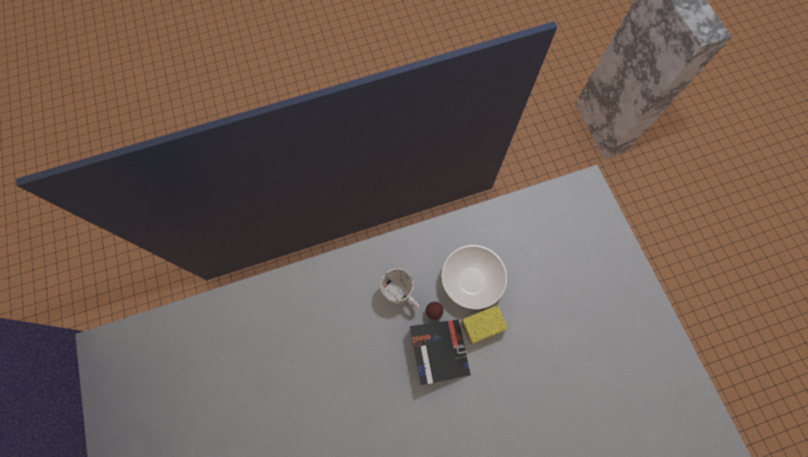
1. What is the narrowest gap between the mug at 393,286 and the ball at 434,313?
0.016 m.
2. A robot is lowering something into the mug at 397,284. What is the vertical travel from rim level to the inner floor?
0.055 m.
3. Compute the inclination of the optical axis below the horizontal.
71°.
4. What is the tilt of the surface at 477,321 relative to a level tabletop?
0°.
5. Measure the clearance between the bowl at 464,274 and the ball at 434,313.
0.028 m.
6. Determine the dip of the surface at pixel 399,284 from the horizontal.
0°.
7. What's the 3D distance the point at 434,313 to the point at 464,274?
0.128 m.
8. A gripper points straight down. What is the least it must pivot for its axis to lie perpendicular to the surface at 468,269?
2°.
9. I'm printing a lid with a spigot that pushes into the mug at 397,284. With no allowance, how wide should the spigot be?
0.071 m.
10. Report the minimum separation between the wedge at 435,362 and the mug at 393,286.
0.035 m.
